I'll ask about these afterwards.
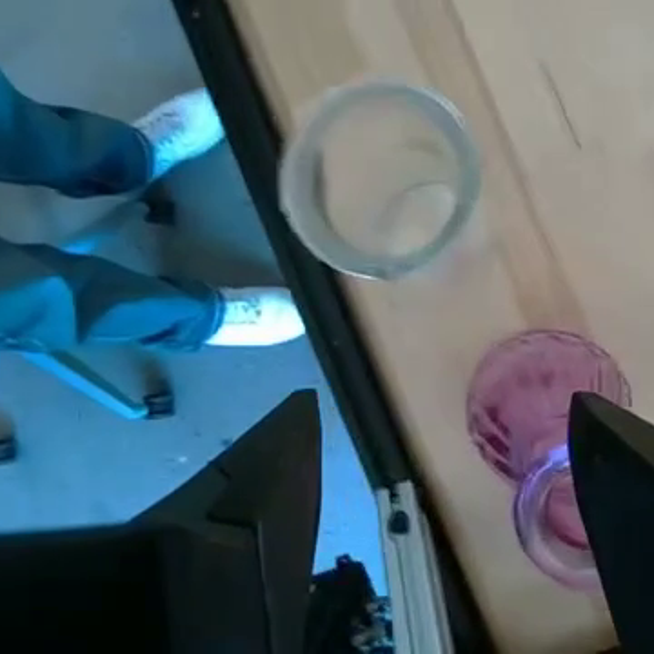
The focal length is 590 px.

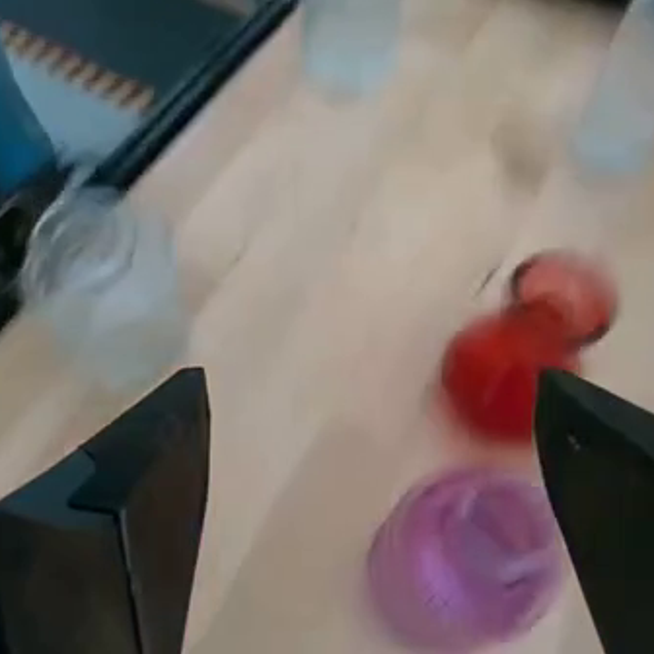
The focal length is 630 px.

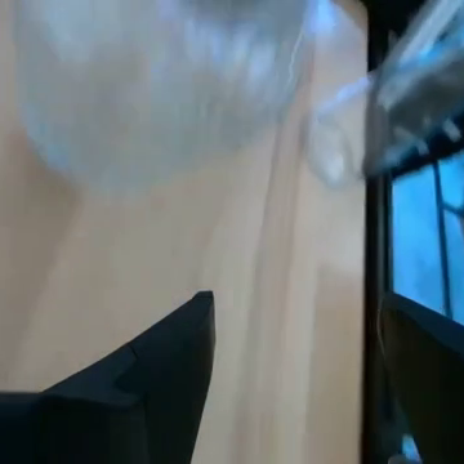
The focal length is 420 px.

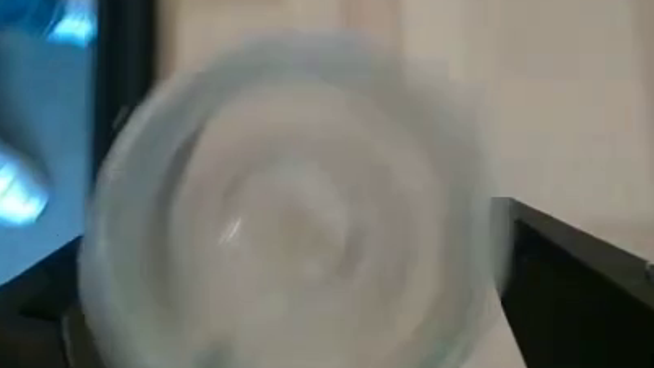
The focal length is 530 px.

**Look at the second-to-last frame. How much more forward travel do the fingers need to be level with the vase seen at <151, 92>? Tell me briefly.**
About 12.9 cm, forward only.

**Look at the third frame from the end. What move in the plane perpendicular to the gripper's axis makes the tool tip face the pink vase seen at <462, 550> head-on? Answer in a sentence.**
The move is 3.7 cm to the right and 8.8 cm down.

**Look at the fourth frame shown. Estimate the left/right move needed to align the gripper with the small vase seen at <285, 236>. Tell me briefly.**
1.3 cm to the left.

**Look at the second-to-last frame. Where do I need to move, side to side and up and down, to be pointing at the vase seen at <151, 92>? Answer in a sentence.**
The offset is 6.5 cm to the left and 5.2 cm up.

